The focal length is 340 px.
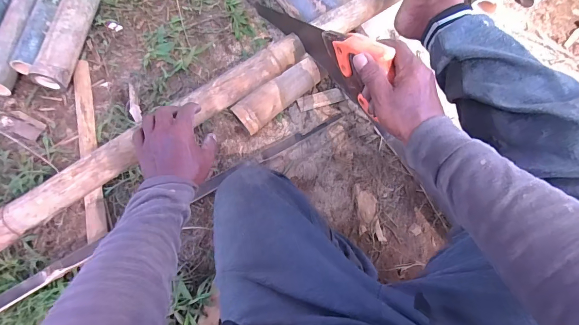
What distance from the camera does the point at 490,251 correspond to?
29.6 cm

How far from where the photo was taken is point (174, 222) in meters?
0.384

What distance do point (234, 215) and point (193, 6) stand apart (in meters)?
0.630

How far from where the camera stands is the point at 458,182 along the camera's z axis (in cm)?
31.4

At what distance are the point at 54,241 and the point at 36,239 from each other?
0.035 metres

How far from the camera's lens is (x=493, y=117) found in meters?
0.421

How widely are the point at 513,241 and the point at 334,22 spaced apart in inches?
18.34

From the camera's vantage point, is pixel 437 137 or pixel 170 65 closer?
pixel 437 137

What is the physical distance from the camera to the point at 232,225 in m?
0.522

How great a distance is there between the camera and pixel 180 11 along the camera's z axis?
2.888 feet

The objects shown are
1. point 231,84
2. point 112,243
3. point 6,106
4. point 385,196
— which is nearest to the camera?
point 112,243

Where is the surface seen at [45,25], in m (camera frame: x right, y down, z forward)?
(-0.579, -0.325, 0.802)

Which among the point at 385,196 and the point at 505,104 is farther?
the point at 385,196

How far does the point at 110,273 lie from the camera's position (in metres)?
0.291

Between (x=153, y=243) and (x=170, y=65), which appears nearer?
(x=153, y=243)

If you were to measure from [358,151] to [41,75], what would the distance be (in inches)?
28.10

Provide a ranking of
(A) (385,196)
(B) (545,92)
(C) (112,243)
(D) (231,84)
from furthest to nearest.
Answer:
1. (A) (385,196)
2. (D) (231,84)
3. (B) (545,92)
4. (C) (112,243)

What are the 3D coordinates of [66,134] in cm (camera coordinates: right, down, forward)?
(-50.3, -6.3, 76.2)

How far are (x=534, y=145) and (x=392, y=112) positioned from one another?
6.62 inches

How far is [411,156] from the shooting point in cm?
37.0

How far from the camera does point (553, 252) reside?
0.251m

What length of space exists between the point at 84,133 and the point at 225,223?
1.446ft

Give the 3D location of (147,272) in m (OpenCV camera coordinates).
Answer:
(-0.132, 0.103, 0.314)
